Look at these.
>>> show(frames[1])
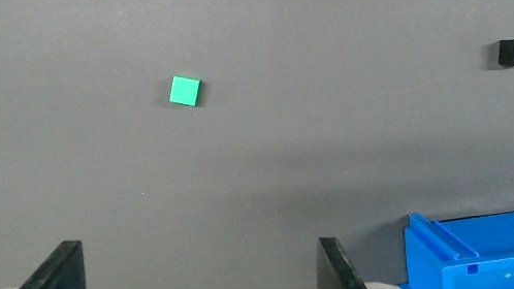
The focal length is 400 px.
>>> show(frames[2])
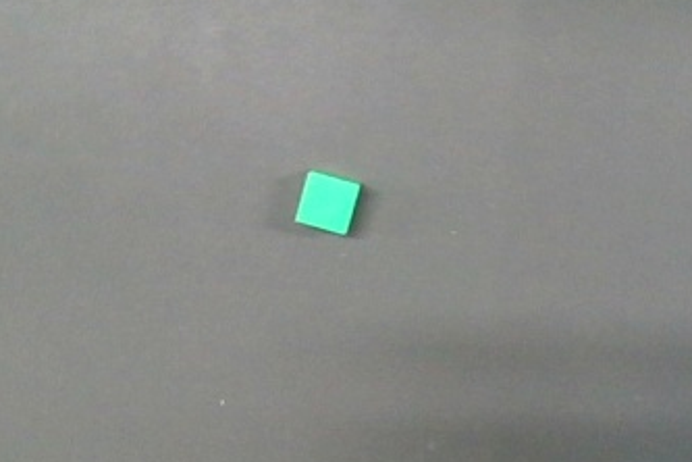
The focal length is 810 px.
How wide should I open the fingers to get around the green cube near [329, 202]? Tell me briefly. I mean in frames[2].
In reality, the green cube near [329, 202] is 4.2 cm wide.
